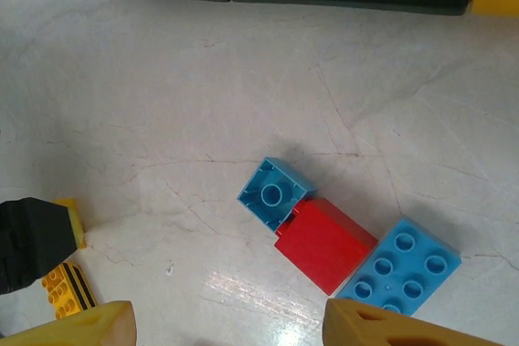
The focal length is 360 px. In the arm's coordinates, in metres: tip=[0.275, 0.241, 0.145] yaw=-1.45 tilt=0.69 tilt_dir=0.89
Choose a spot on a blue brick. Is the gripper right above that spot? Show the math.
Blue brick: pixel (410, 263)
Spot straight below the gripper: (327, 256)
Error right in the picture ≈ 0.037 m
Error up in the picture ≈ -0.002 m
Picture right, in the arm's axes = (cos(yaw), sin(yaw)) = (cos(-1.45), sin(-1.45)) = (0.121, -0.993)
Picture up, in the arm's axes = (-sin(yaw), cos(yaw)) = (0.993, 0.121)
Move = error right · picture right + error up · picture up = 0.037 · (0.121, -0.993) + (-0.002) · (0.993, 0.121) = (0.002, -0.037) m
Goal = tip + move = (0.275, 0.241) + (0.002, -0.037) = (0.277, 0.204) m
Length of the move = √(0.002² + (-0.037)²) = 0.037 m
Lined up (within 0.02 m)? 0.037 ≥ 0.02, so no
